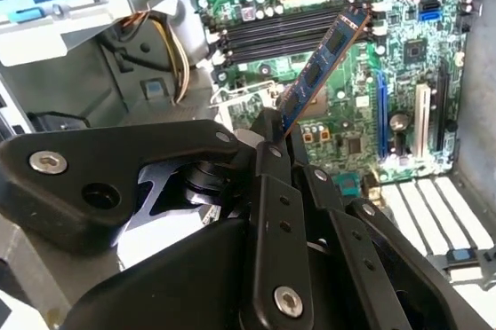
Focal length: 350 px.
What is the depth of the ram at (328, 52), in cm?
13.7
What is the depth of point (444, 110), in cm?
36.4
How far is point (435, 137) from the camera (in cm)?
38.2
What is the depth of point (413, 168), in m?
0.41
